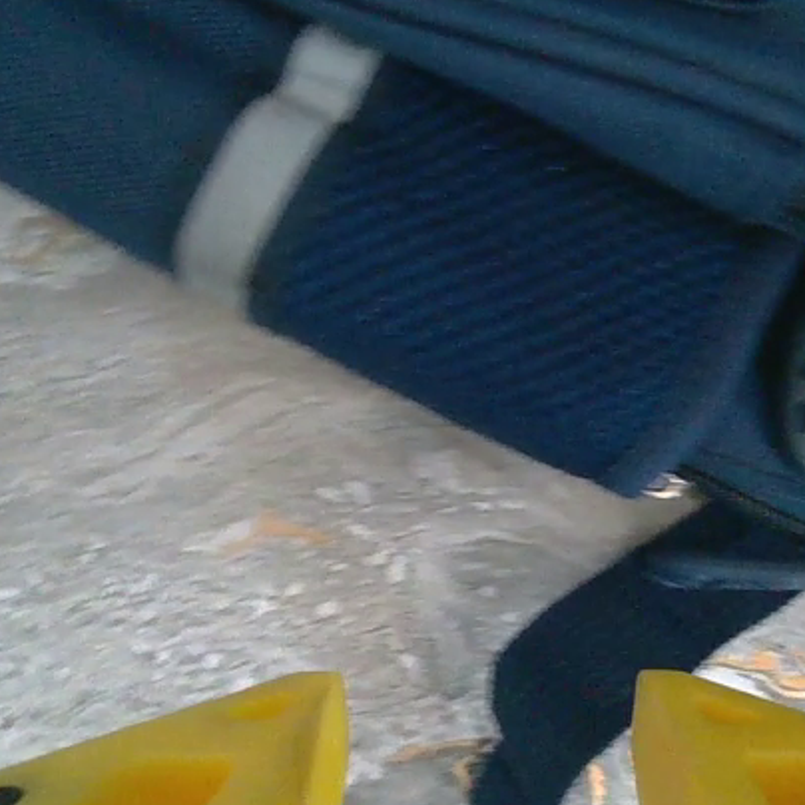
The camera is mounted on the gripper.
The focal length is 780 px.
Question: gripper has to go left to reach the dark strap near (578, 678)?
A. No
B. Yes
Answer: A.

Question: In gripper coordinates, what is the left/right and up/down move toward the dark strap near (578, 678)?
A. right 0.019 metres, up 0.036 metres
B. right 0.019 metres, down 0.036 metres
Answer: B.

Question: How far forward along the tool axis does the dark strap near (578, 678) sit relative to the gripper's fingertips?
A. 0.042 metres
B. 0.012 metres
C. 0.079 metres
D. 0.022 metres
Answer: A.

